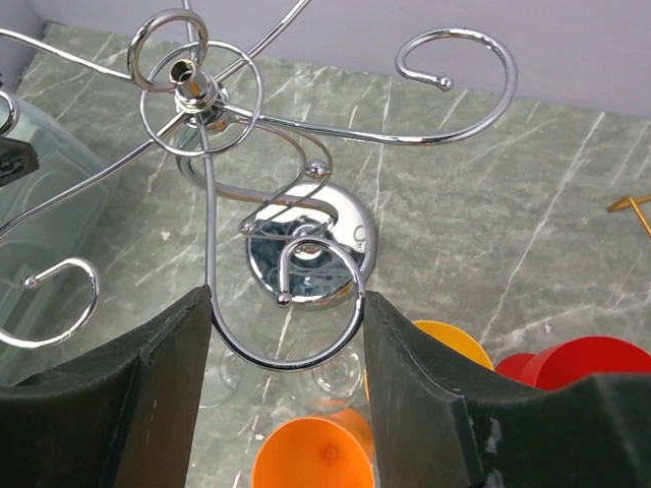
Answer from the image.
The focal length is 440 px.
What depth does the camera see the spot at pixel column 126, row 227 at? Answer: approximately 0.545m
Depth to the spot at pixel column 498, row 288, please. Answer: approximately 0.470m
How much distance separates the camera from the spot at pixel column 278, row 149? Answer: approximately 0.546m
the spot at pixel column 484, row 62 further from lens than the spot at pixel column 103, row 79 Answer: no
